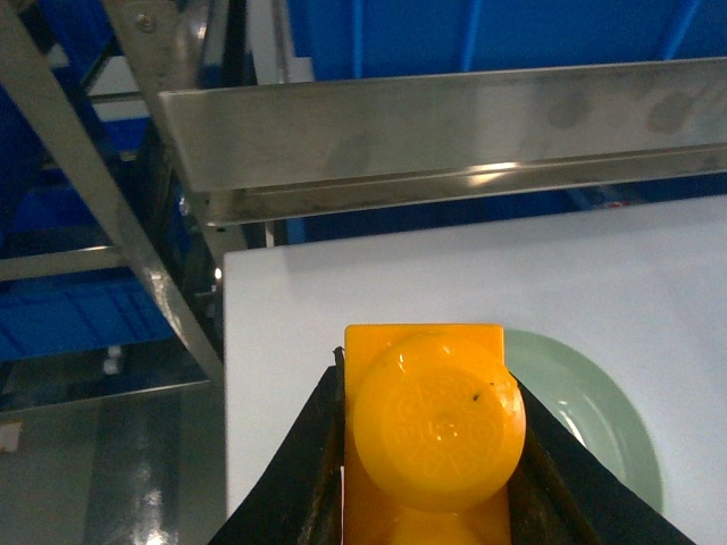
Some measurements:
- Which is closer to where the photo was taken from, the point at [638, 167] or the orange-yellow brick seen at [432, 426]?
A: the point at [638, 167]
B: the orange-yellow brick seen at [432, 426]
- B
- Depth of the point at [662, 267] from the viewer?
A: 59.3 centimeters
B: 41.0 centimeters
- B
- Estimate depth: the point at [116, 386].
A: 39.9 centimeters
B: 80.5 centimeters
- B
- Depth of the point at [242, 445] from the viewer?
A: 30.9 centimeters
B: 60.6 centimeters
C: 118.5 centimeters
- A
- What's the distance to the point at [406, 370] from the camera position?
A: 4.4 centimeters
B: 17.3 centimeters
C: 11.0 centimeters
D: 7.0 centimeters
- D
- Which one's nearer, the point at [498, 250] or the point at [370, 50]?
A: the point at [370, 50]
B: the point at [498, 250]
- A
